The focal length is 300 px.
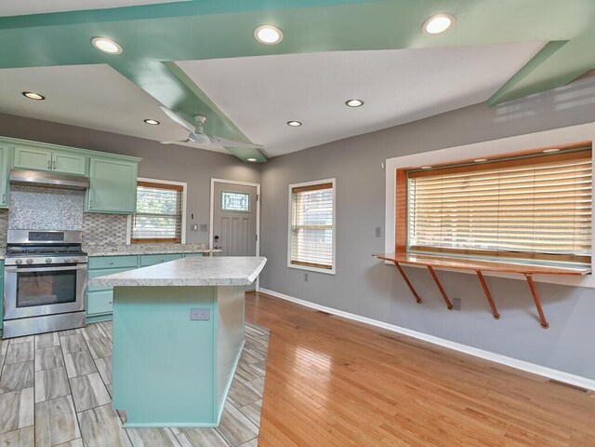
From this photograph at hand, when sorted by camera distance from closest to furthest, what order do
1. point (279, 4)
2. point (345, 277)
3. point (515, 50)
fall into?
point (279, 4) < point (515, 50) < point (345, 277)

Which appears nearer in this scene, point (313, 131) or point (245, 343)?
point (245, 343)

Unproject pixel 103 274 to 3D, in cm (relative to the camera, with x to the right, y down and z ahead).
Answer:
(-241, 63, 377)

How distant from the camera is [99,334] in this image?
3.40 metres

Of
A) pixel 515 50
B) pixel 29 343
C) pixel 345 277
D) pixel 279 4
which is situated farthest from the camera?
pixel 345 277

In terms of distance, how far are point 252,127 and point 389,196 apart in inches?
77.0

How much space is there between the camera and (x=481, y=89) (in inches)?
108

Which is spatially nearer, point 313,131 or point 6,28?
point 6,28

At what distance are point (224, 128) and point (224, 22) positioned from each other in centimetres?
216

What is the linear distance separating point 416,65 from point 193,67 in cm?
176

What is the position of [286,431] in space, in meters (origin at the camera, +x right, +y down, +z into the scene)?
(-0.07, 1.27, 1.85)

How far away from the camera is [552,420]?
6.57 ft

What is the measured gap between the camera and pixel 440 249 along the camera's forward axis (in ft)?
11.3

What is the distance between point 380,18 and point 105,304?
4.20 m

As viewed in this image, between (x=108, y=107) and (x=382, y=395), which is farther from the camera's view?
(x=108, y=107)

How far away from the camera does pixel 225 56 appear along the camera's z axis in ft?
6.82

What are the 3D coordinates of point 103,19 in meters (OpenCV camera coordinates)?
(-1.12, -1.18, 1.75)

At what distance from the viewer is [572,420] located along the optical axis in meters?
2.00

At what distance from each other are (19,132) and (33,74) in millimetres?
1510

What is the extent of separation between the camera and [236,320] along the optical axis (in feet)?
8.79

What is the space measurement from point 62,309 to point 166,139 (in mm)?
2616

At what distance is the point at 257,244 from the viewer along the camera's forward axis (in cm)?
581

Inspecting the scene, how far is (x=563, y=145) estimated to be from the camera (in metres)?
2.53
